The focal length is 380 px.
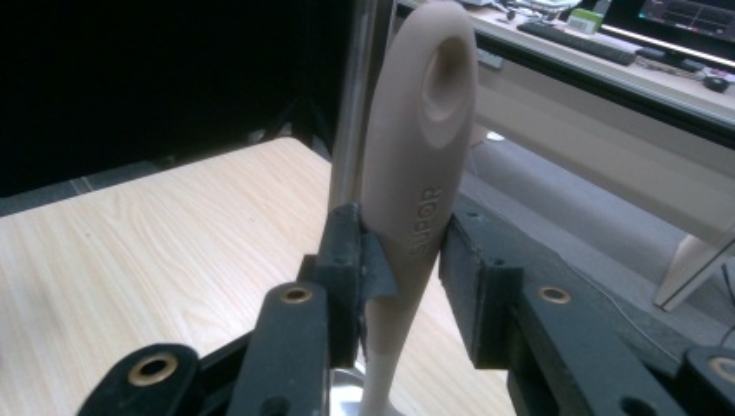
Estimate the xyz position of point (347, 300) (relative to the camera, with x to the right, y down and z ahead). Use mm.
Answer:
(-4, 19, 76)

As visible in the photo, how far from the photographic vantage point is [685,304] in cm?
148.8

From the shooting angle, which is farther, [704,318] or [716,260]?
[704,318]

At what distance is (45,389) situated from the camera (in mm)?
361

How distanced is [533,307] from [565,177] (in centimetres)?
234.8

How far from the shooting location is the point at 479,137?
2.213 m

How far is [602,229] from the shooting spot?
1.804 m

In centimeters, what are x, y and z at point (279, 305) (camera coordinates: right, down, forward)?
(-1.5, 1.7, 6.7)

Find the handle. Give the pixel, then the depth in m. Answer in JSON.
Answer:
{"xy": [415, 186], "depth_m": 0.086}

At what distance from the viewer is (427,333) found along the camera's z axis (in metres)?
0.472

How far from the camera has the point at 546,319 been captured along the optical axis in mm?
62

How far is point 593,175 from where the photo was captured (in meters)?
1.467

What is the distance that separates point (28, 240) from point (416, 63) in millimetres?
613

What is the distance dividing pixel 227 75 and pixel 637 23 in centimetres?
161.3

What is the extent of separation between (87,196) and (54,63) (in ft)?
1.753

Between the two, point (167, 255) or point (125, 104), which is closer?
point (167, 255)

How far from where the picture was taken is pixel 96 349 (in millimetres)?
396

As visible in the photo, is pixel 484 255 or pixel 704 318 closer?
pixel 484 255
